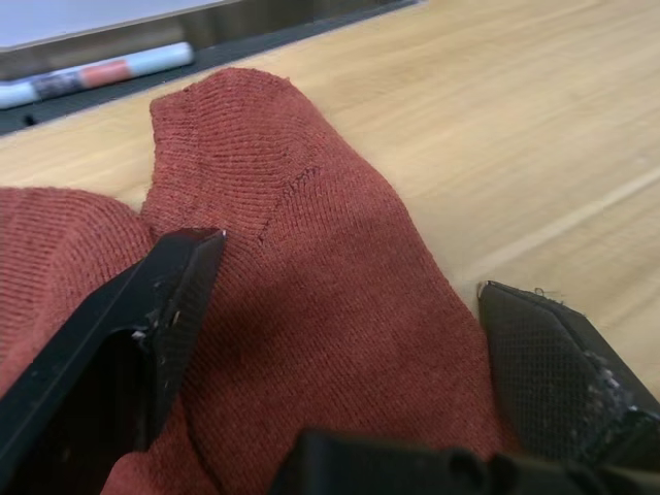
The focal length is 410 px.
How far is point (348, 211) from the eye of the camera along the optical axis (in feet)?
0.36

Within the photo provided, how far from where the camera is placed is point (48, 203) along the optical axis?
105mm

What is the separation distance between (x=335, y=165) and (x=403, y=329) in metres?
0.05

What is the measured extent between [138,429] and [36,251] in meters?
0.06

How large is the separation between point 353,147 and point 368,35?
0.207 ft

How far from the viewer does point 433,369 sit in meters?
0.09

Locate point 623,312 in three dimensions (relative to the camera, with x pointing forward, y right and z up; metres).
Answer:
(0.111, 0.083, -0.018)

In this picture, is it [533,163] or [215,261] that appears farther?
[533,163]

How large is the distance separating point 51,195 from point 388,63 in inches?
4.90

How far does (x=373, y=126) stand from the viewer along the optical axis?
141 millimetres

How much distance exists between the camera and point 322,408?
87 millimetres

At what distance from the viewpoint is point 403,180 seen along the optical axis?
0.13 m

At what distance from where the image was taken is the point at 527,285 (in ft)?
0.37

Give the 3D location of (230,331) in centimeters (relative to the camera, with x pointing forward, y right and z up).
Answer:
(9.3, -2.2, -1.9)

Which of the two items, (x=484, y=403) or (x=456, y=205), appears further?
(x=456, y=205)

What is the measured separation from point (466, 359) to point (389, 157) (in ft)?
0.23

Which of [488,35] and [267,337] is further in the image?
[488,35]

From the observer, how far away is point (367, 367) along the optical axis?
3.59 inches

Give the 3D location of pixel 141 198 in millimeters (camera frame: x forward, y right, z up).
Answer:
(114, -52, 14)

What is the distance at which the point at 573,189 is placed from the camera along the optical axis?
13.0cm
